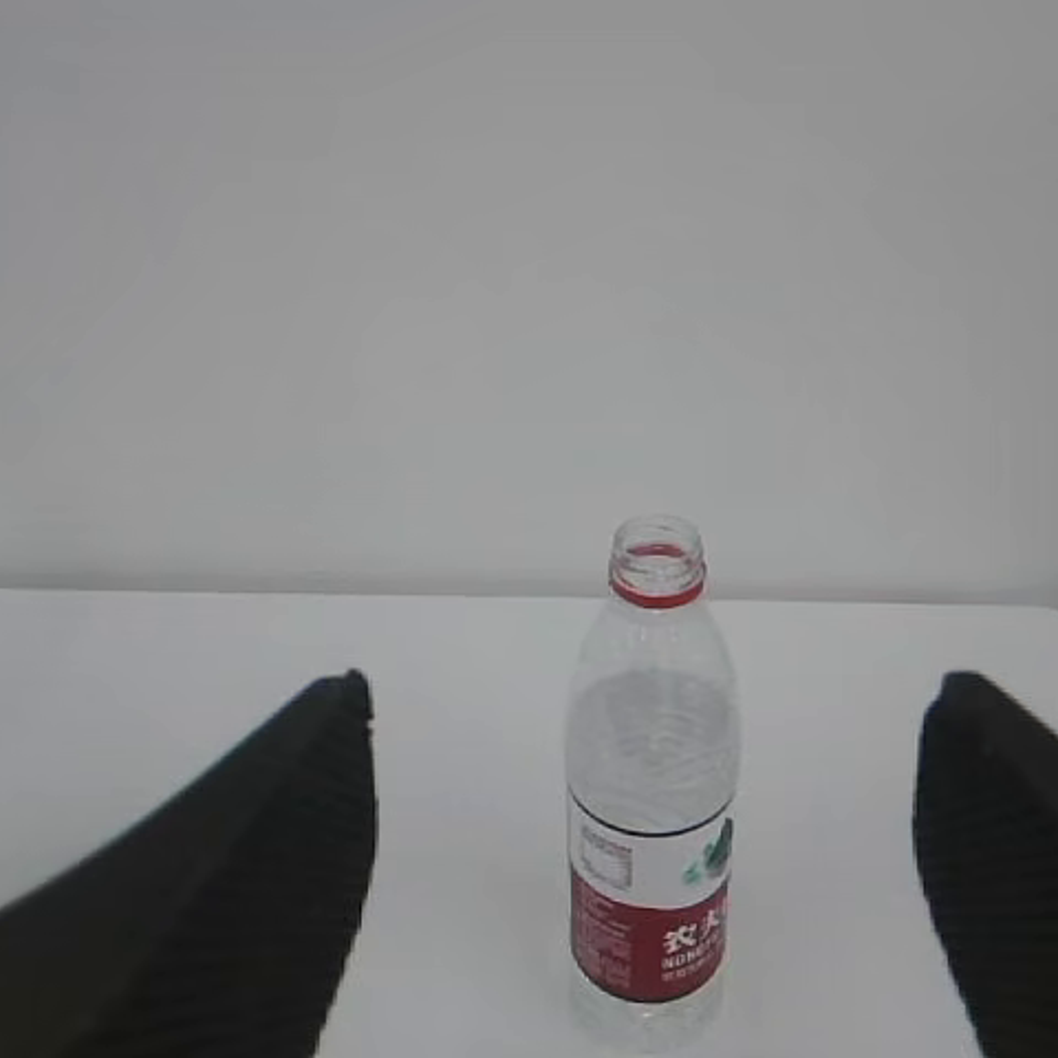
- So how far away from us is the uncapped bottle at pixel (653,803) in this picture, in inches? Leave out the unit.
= 14
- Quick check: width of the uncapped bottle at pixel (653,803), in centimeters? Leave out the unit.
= 6
